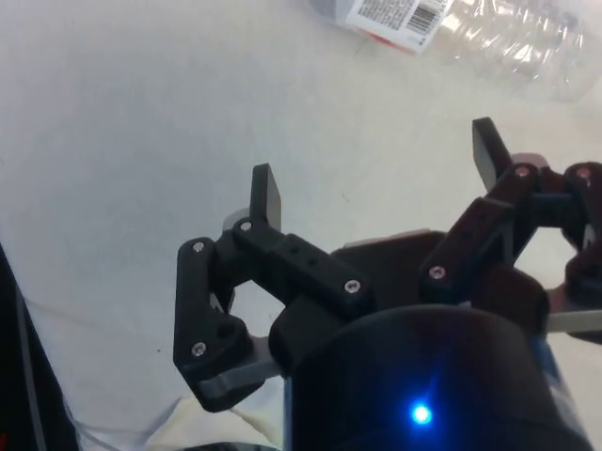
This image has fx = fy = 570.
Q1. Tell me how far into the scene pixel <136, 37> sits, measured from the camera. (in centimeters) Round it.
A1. 38 centimeters

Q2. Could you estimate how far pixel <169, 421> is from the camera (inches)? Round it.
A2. 27 inches

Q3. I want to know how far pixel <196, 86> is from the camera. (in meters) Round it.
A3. 0.41 meters

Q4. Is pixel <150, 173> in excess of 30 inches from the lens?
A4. no

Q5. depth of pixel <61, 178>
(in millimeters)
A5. 458 millimeters

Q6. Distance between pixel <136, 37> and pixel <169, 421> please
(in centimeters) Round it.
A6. 46 centimeters

